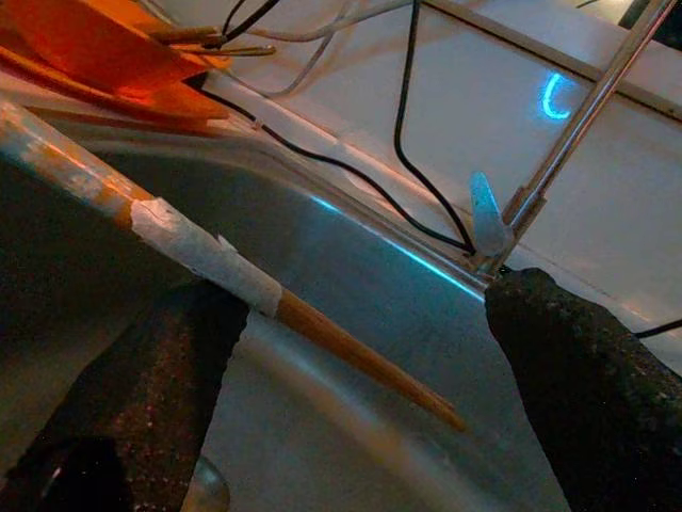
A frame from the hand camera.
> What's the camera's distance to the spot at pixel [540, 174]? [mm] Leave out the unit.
372
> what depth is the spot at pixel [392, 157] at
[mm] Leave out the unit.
470
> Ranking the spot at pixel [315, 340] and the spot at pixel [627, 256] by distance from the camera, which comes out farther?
spot at pixel [627, 256]
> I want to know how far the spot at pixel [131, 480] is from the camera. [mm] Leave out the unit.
54
